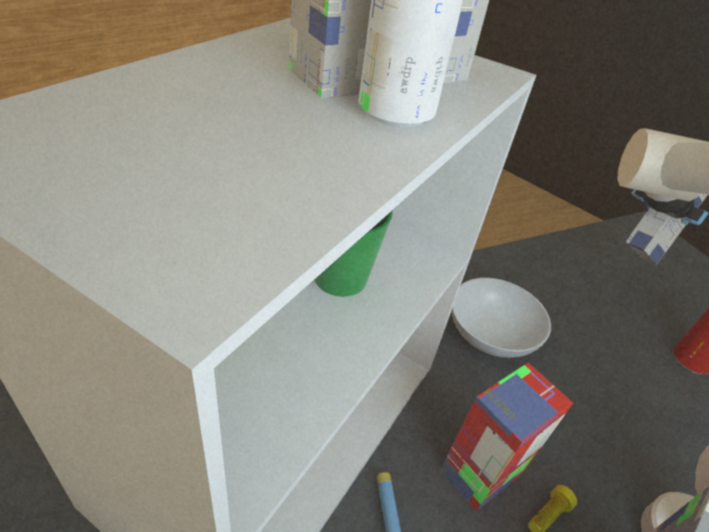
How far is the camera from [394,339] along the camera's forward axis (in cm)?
53.3

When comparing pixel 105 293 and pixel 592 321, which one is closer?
pixel 105 293

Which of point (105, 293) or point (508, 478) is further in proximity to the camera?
point (508, 478)

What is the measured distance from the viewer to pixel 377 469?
0.68 metres

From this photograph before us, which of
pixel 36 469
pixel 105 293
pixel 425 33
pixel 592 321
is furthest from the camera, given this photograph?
pixel 592 321

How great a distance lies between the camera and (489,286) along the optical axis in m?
0.93

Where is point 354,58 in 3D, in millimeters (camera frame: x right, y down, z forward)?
(0, -162, 391)

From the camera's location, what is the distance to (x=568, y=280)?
1034 millimetres

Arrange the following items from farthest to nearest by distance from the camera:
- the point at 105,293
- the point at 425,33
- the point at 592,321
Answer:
the point at 592,321, the point at 425,33, the point at 105,293

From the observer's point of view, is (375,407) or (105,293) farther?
(375,407)

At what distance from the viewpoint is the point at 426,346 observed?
2.557 feet

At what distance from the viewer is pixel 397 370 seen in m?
0.80

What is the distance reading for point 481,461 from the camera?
1.999 feet

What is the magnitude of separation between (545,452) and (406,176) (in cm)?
57.7

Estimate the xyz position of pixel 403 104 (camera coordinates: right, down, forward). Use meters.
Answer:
(0.035, -0.116, 0.361)

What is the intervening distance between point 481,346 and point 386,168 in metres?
0.55

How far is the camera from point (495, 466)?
0.59 m

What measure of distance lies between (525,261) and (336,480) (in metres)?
0.63

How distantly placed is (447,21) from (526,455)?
51.0 centimetres

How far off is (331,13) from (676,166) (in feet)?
1.74

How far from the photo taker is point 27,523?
582mm

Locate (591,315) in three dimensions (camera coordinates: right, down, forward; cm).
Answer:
(45.4, 9.4, 96.4)

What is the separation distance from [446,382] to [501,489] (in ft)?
0.59
